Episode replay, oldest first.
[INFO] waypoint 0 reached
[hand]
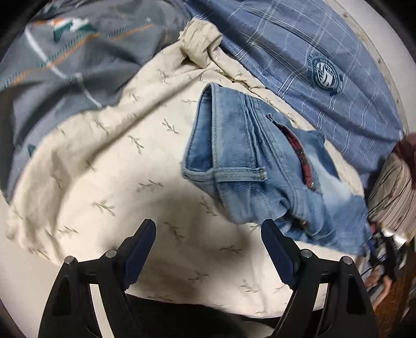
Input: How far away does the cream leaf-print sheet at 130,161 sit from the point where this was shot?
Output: 5.9 in
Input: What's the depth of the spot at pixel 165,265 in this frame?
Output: 5.0 in
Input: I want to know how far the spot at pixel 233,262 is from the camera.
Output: 6.0 in
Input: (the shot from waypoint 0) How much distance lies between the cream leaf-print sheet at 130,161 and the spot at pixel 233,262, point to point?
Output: 5.9 in
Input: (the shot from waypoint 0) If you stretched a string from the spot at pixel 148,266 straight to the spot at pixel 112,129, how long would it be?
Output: 5.3 in
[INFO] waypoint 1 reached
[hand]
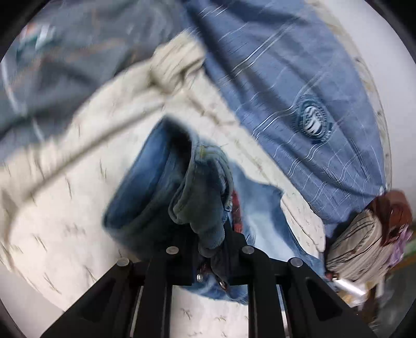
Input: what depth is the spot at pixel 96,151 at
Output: 6.2 in
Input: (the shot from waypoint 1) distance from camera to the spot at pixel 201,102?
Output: 11.7 in
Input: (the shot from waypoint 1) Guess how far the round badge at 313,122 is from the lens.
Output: 13.8 in
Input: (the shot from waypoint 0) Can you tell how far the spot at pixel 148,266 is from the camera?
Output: 4.8 in
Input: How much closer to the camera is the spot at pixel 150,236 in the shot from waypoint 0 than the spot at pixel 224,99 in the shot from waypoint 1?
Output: 9.8 in
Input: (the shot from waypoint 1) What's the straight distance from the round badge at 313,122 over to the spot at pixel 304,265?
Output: 16.9 in
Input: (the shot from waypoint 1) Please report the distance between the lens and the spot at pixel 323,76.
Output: 11.2 in
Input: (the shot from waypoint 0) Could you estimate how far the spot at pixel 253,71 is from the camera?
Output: 13.3 in
